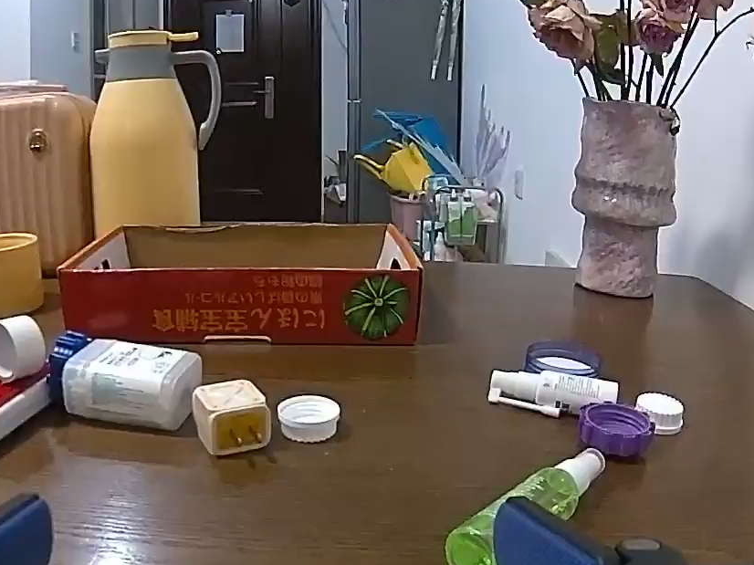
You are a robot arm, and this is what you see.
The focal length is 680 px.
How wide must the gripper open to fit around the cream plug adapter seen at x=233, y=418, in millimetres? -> Maybe 48 mm.
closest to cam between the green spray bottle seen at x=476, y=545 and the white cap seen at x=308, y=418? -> That would be the green spray bottle.
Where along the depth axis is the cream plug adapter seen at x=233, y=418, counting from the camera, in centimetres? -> 42 cm.
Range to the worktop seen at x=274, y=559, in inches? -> About 13 in.
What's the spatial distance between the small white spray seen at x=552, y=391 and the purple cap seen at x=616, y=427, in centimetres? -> Best guess: 6 cm.
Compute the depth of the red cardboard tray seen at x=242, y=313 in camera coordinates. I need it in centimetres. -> The depth is 60 cm.
